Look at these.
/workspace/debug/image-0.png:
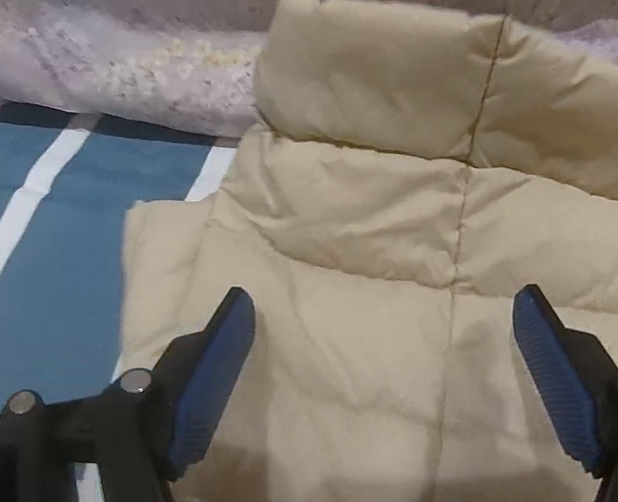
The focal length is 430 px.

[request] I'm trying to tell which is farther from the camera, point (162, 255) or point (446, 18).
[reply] point (162, 255)
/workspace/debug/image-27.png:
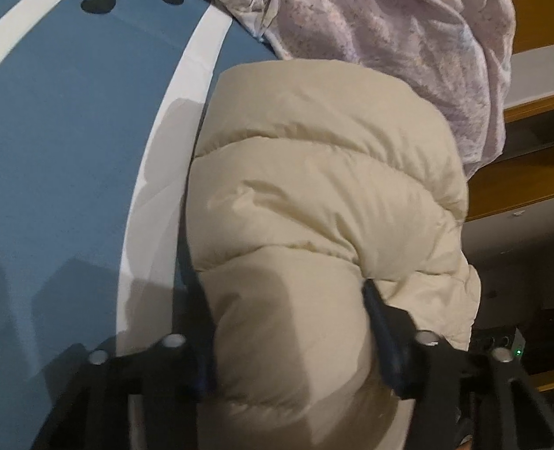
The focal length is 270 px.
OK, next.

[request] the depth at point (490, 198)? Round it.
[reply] roughly 49 inches
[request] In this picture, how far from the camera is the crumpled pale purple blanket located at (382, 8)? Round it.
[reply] roughly 8 inches
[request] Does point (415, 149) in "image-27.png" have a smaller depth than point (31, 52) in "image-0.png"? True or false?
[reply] true
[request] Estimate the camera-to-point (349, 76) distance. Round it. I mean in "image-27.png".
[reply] roughly 5 inches
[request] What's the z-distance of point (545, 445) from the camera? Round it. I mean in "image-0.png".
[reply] roughly 4 inches
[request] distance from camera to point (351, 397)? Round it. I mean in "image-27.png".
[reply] roughly 3 inches
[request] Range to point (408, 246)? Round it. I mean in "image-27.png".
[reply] roughly 5 inches
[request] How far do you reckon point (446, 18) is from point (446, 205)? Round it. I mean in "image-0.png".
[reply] roughly 2 inches
